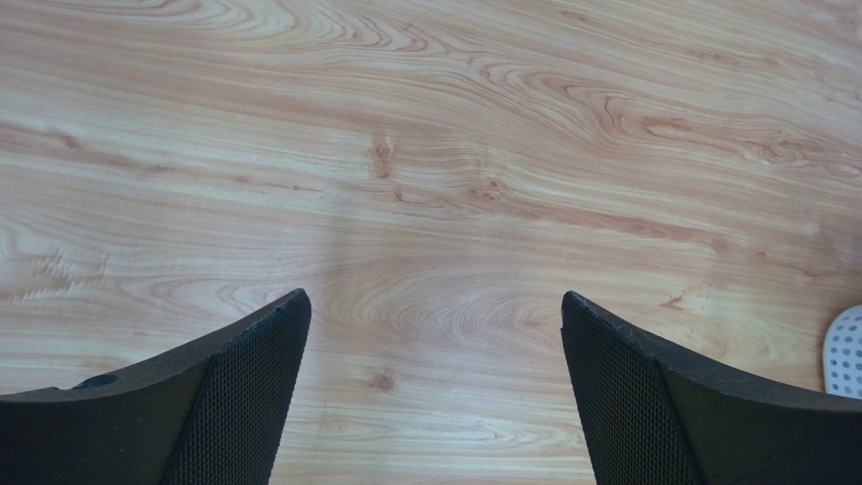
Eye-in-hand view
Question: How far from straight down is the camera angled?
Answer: 13 degrees

